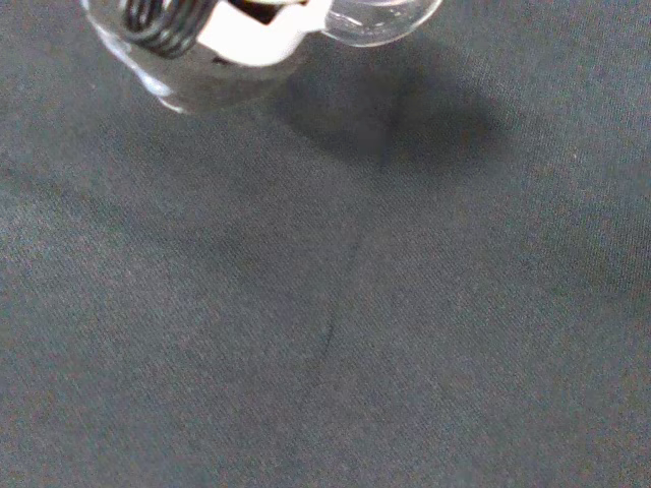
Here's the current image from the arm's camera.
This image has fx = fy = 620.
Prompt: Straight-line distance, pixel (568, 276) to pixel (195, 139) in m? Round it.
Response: Close to 0.10 meters.

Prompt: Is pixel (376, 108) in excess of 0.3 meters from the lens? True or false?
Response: false

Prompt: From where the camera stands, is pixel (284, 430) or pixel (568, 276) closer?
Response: Looks like pixel (284, 430).

